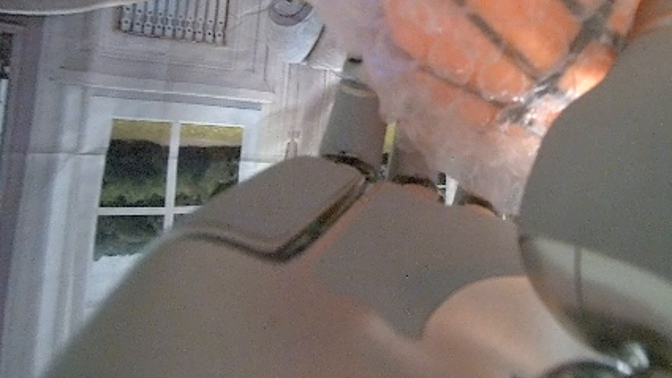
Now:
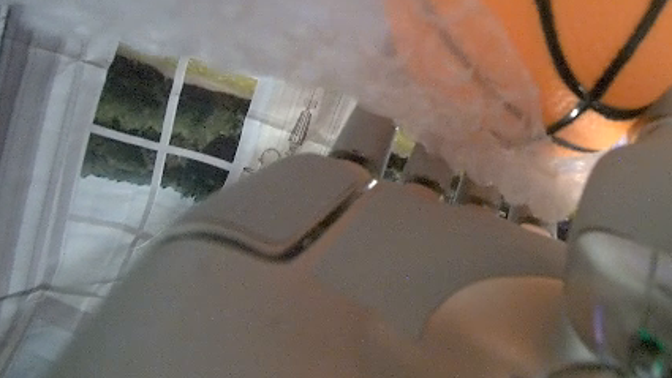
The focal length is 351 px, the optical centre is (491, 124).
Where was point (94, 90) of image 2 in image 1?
[95, 178]
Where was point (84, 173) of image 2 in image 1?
[96, 256]
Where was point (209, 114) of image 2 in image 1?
[206, 168]
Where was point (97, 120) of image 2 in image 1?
[102, 203]
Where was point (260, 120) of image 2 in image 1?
[253, 161]
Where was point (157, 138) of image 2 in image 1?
[161, 203]
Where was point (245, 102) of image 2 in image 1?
[236, 148]
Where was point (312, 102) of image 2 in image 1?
[295, 132]
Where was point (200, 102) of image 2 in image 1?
[196, 159]
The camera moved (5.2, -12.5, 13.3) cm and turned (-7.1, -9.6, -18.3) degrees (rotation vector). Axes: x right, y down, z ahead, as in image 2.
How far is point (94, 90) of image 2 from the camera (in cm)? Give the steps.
Match in image 1: (95, 178)
Lens distortion: small
With the camera's turn undone = (95, 178) rotated by (7.1, 9.6, 18.3) degrees = (214, 30)
Shift in x = 214 - 94 = 120 px
Pixels from centre = 214 - 491 = -277 px
Depth = (focal length * move right - pixels from centre * move ahead) / shift = (351 * 5.2 - (-277) * 13.3) / 120 = (1825.2 - (-3684.1)) / 120 = 5509.3 / 120 = 45.9 cm
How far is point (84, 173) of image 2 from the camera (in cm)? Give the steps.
Match in image 1: (96, 256)
Lens distortion: small, but non-square pixels can throw off triangulation
Depth by eye ~ 46.6 cm
